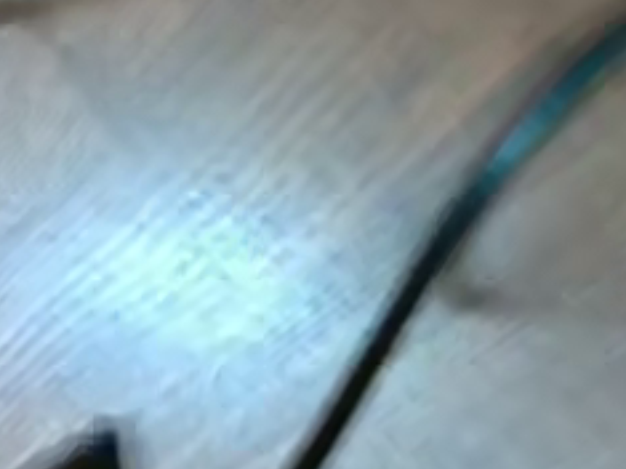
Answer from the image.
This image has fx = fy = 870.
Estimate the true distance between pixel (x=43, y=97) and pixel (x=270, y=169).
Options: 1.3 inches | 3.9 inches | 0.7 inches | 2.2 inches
2.2 inches
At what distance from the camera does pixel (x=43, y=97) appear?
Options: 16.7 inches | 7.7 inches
7.7 inches
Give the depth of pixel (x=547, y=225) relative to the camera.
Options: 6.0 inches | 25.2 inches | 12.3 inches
6.0 inches
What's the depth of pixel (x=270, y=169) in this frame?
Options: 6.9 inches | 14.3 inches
6.9 inches
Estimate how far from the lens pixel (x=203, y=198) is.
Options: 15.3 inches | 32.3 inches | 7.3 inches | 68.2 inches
7.3 inches
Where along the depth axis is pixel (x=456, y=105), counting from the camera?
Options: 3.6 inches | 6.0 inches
6.0 inches
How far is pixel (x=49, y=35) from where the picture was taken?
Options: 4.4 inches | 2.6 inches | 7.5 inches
7.5 inches
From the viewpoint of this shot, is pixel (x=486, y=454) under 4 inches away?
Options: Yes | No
No
